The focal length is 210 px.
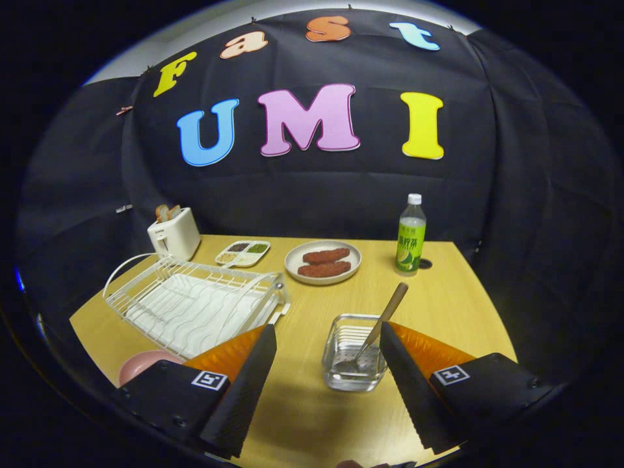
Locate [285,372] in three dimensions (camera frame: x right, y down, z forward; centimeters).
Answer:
(-4.6, 23.7, 25.5)

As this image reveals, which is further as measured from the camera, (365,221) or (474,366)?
(365,221)

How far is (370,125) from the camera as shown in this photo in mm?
613

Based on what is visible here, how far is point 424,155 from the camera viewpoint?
62.6cm

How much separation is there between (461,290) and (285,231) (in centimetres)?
65.2

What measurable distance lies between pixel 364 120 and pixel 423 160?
26.1 cm

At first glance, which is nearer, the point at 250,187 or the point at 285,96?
the point at 285,96

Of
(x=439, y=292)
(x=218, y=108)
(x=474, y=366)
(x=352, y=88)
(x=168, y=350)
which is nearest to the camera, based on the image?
(x=474, y=366)

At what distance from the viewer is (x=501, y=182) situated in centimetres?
55.3

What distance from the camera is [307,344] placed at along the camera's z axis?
302mm

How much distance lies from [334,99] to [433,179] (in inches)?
18.72

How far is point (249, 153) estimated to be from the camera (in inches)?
28.42

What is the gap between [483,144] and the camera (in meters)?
0.55

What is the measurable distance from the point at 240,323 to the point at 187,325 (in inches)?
5.03

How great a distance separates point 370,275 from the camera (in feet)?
1.56

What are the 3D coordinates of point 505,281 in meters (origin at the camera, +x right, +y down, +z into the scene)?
(0.736, 0.199, 0.541)

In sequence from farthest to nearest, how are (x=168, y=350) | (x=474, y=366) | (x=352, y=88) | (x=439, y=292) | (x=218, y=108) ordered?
(x=218, y=108) > (x=352, y=88) > (x=439, y=292) > (x=168, y=350) > (x=474, y=366)

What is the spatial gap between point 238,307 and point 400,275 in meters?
0.37

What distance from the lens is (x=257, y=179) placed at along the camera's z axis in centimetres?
76.0

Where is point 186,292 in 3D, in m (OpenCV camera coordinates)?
(-0.336, 0.170, 0.473)

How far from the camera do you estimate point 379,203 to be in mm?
725

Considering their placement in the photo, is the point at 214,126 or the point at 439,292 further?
the point at 214,126

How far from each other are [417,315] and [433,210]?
53.1cm
